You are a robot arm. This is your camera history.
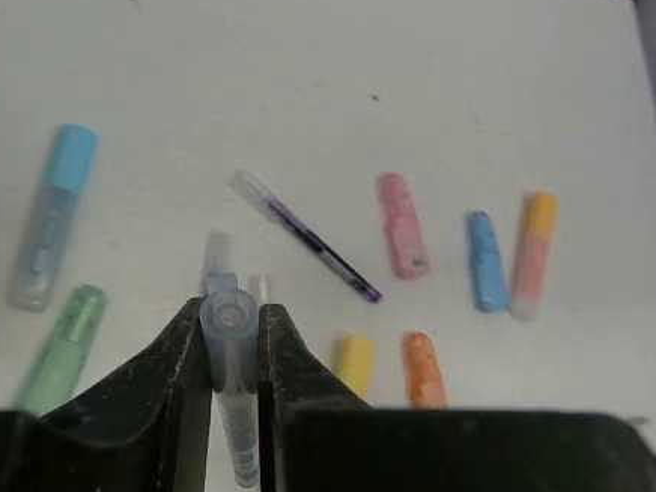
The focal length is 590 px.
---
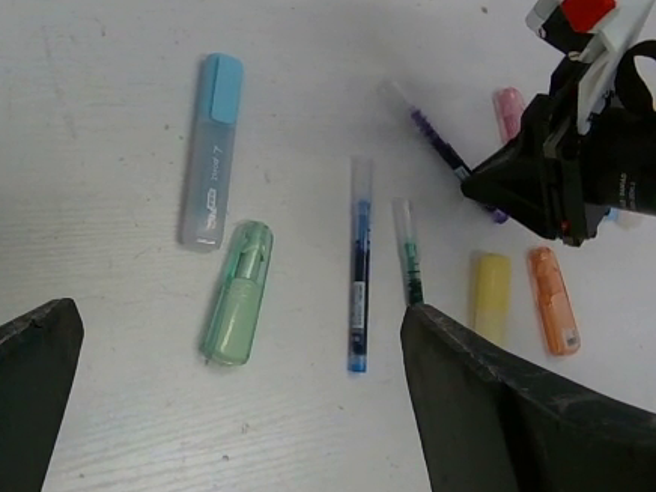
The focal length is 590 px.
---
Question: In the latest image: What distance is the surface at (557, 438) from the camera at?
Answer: 7.6 cm

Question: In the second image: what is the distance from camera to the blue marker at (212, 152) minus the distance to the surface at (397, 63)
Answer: -10.1 cm

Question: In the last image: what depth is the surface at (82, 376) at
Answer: 29.5 cm

